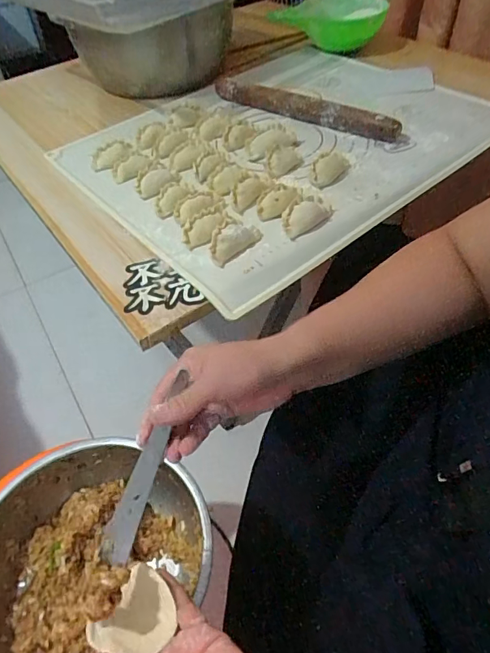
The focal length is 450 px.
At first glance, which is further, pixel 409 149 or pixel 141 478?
pixel 409 149

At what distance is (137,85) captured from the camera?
27.05 inches

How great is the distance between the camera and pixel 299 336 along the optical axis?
370mm

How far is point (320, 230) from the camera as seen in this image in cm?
45.3

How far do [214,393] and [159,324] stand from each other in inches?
3.42

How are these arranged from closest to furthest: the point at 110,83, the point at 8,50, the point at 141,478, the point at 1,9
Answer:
the point at 141,478 → the point at 110,83 → the point at 1,9 → the point at 8,50

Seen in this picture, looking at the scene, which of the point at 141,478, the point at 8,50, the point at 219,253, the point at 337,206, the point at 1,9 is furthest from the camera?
the point at 8,50

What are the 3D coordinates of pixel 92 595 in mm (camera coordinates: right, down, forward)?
(-101, 178, 298)

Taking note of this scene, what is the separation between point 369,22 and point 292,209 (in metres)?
0.483

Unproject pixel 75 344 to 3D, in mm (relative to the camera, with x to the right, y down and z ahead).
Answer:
(-394, 41, 1045)

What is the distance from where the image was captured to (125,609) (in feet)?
1.115

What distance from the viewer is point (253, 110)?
2.084 feet

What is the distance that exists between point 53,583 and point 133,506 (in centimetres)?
19.3

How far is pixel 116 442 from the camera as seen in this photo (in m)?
0.489

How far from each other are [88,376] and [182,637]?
79.2 centimetres

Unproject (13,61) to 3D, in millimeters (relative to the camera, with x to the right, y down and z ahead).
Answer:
(-898, -1026, 1745)

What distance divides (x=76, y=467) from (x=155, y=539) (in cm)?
11.7

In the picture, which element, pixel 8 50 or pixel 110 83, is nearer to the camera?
pixel 110 83

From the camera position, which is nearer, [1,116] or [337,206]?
[337,206]

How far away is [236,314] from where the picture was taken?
0.399 metres

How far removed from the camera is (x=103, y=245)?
46.8 centimetres

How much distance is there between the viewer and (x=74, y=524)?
466 millimetres

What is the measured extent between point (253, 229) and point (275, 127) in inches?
7.53
